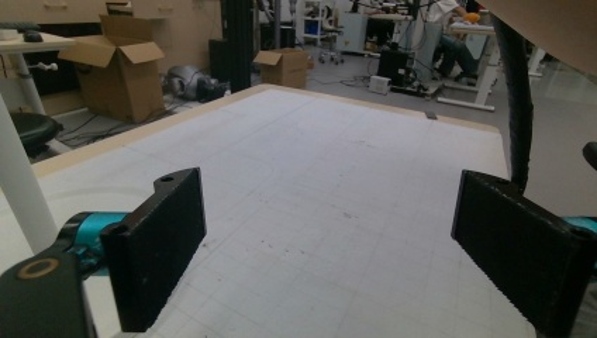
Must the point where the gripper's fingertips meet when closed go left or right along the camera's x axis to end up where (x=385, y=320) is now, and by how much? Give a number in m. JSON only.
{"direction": "right", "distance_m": 0.053}

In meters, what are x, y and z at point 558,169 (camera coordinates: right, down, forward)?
(1.710, 0.005, 1.996)

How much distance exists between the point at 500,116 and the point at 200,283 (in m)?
3.21

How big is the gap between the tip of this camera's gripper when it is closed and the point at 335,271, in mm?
167

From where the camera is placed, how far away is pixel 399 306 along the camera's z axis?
0.23m

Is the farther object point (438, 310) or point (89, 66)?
point (89, 66)

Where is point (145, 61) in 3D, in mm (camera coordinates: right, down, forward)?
(-1032, -726, 2050)

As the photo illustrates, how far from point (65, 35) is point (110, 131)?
33.30 inches

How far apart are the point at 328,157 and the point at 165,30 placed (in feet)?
9.89

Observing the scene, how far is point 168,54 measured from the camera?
115.69 inches

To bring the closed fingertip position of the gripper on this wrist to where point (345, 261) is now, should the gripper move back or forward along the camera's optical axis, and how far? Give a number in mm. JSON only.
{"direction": "forward", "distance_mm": 155}

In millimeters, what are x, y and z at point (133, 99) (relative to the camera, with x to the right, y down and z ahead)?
(-1158, -487, 2126)

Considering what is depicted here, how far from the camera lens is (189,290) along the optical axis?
234 millimetres

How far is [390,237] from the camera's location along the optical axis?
11.79 inches

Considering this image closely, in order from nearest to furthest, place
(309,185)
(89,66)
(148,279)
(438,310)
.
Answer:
1. (148,279)
2. (438,310)
3. (309,185)
4. (89,66)

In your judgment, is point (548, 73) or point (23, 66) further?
point (548, 73)

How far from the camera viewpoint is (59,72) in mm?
2255

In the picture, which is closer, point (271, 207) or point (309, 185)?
point (271, 207)

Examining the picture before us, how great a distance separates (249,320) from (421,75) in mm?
3530

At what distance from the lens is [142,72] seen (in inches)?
83.67

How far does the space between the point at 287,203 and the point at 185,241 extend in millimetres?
254

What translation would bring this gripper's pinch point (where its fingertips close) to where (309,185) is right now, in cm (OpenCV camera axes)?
(0.3, 1.2, 25.9)

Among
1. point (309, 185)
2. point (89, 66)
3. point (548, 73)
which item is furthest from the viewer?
point (548, 73)

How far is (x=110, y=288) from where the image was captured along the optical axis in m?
0.22

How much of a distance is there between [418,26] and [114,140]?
11.114 ft

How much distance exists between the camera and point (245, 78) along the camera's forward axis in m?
1.72

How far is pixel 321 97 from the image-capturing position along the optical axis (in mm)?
699
